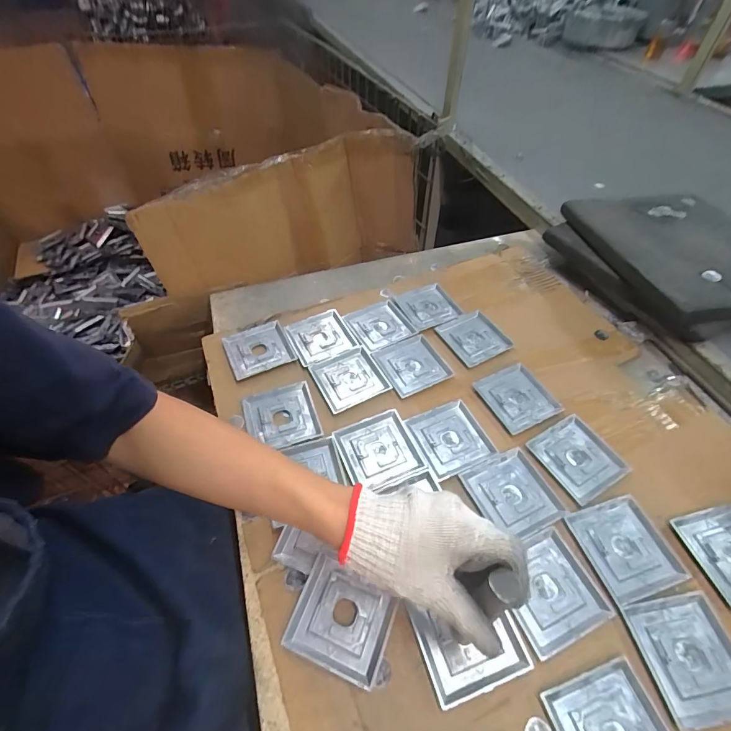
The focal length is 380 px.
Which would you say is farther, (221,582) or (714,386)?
(714,386)

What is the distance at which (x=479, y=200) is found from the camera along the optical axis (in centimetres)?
111.3

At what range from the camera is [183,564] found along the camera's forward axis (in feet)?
1.38

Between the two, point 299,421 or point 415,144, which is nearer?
point 299,421

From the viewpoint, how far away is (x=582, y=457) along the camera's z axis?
1.560 ft

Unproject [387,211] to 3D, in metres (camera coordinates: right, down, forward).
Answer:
(0.046, -0.322, 0.801)

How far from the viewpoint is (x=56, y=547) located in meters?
0.38

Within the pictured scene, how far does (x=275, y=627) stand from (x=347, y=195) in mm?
725

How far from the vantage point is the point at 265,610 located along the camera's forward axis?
0.38 metres

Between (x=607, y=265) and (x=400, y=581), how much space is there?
58.4 cm

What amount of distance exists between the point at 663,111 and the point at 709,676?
5.040 feet

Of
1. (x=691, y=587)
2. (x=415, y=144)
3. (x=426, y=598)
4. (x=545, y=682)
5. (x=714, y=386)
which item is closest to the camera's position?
(x=426, y=598)

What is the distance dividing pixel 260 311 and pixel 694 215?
2.540 ft

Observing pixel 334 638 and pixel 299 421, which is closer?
pixel 334 638

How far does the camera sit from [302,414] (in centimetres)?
51.5

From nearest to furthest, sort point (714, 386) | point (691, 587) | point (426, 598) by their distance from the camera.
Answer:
point (426, 598), point (691, 587), point (714, 386)

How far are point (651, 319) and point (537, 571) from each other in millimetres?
423

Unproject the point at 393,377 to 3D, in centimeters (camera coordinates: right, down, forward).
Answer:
(4.0, 1.7, 55.1)

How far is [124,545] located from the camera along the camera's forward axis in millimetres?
413

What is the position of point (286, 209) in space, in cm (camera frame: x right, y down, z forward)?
(-16.1, -31.8, 78.4)

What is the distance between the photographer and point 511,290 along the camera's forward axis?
2.151 ft

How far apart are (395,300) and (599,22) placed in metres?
1.51

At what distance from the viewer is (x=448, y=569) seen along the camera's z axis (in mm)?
295
